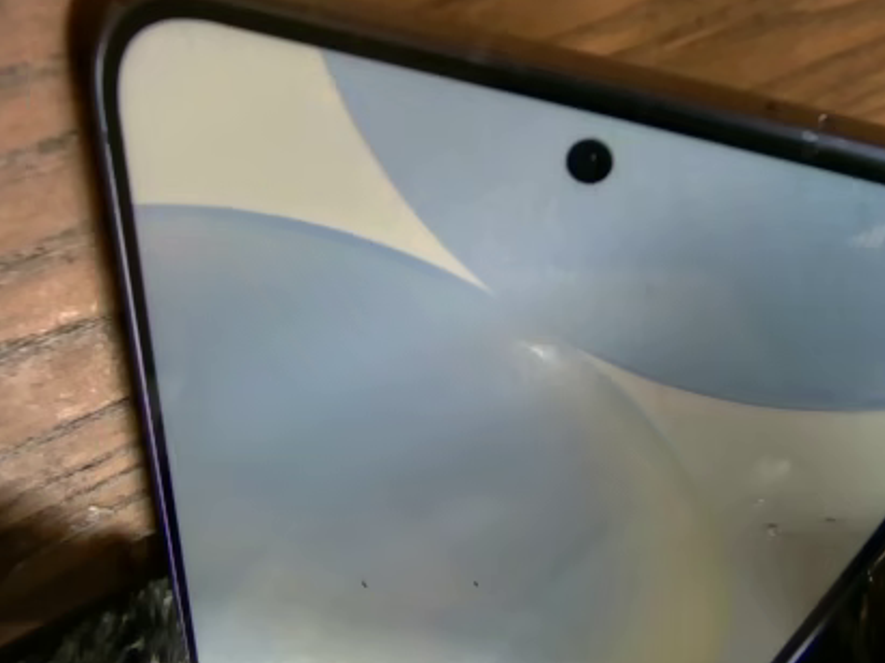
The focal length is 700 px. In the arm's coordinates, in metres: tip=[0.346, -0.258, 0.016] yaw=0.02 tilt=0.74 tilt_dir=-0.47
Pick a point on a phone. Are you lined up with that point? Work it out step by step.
Phone: at (591, 326)
Going straight down, the gripper lands at: (502, 608)
Offset right in the picture ~ 0.009 m
Offset up in the picture ~ 0.048 m
Picture right, in the arm's axes = (cos(yaw), sin(yaw)) = (cos(0.02), sin(0.02)) = (1.000, 0.020)
Picture up, in the arm's axes = (-sin(yaw), cos(yaw)) = (-0.020, 1.000)
Move = offset right * picture right + offset up * picture up = 0.009 * (1.000, 0.020) + 0.048 * (-0.020, 1.000) = (0.008, 0.048) m
New position = tip + move = (0.346, -0.258) + (0.008, 0.048) = (0.354, -0.210) m
Distance to move = sqrt(0.008**2 + 0.048**2) = 0.049 m
Lined up (within 0.02 m)? 0.049 >= 0.02, so no
